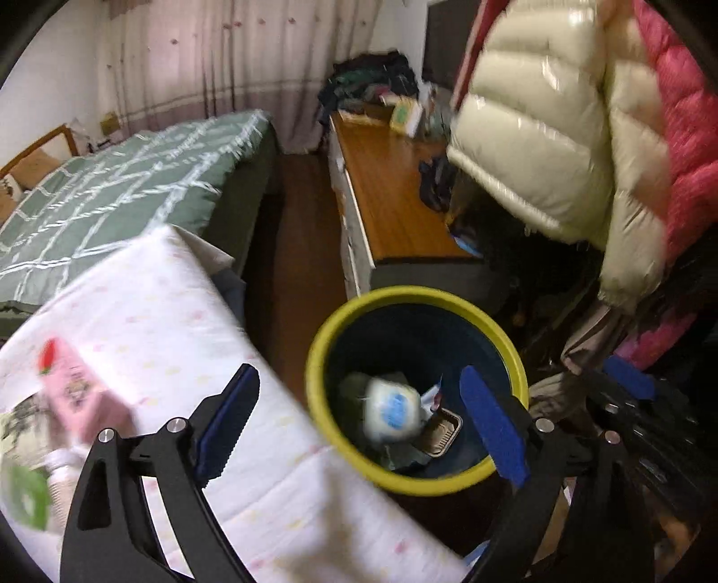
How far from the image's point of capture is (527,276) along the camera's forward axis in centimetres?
40.0

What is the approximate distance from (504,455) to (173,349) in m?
0.233

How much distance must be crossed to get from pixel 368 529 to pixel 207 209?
31.86 inches

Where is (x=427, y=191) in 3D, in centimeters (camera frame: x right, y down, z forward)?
(20.7, -30.1, 73.9)

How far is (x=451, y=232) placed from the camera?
2.089 feet

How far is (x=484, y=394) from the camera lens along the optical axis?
85 millimetres

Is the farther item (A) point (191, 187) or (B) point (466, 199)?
(A) point (191, 187)

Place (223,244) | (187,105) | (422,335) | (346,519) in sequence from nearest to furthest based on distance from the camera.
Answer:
(346,519) < (422,335) < (223,244) < (187,105)

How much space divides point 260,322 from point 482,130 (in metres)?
1.101

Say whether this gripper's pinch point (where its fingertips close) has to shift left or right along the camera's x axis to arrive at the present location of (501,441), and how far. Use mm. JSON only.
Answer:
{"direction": "right", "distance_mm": 45}

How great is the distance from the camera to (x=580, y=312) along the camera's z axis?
388mm

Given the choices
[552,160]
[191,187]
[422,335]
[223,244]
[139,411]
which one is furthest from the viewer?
[223,244]

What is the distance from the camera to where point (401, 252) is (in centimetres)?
58.5

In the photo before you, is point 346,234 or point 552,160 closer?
point 552,160

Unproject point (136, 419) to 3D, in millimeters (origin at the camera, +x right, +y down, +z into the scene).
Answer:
(-169, 96, 145)

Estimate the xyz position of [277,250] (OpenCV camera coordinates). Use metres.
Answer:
(-0.446, -0.256, 1.512)

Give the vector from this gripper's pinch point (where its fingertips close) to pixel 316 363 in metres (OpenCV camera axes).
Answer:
(-0.037, 0.030, 0.125)

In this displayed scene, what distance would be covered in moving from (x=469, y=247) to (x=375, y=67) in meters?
1.870

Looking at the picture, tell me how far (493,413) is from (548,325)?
0.542 meters

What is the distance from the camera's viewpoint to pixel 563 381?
0.366 metres

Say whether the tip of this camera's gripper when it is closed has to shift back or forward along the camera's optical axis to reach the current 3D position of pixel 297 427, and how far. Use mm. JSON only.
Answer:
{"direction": "forward", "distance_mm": 37}

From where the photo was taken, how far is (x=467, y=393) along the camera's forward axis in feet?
0.317

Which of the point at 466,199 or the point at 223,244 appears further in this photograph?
the point at 223,244

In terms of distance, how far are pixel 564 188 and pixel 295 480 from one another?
1.264 feet

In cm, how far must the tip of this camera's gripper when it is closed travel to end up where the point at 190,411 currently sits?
13.3

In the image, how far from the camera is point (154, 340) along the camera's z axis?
19.0 cm

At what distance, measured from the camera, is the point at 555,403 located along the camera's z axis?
1.287 ft
